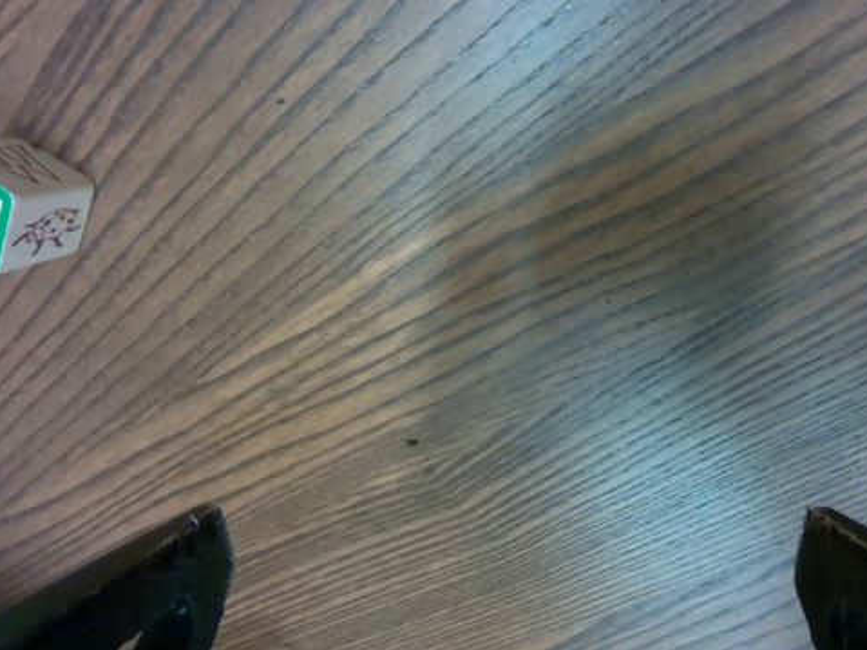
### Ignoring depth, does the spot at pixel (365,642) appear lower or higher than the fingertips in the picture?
Lower.

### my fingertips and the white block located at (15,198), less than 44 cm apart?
Yes.

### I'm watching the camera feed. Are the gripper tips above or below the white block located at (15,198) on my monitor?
Below.

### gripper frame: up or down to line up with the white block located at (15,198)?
Up.

